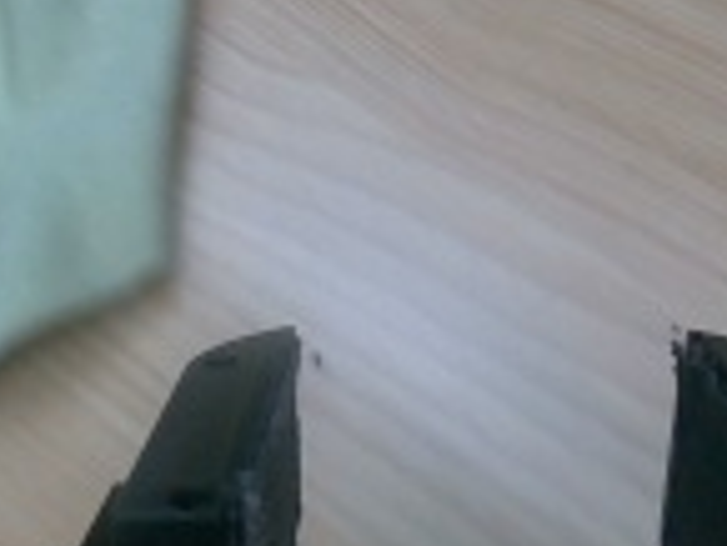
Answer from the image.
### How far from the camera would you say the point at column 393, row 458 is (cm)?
18.0 centimeters.

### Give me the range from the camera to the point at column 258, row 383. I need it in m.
0.093 meters.

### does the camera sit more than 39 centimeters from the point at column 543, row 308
No.

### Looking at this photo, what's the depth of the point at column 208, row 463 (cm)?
8.0 centimeters.

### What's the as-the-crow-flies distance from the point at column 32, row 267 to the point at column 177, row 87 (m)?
0.049 meters.

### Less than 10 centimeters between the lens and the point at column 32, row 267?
No.

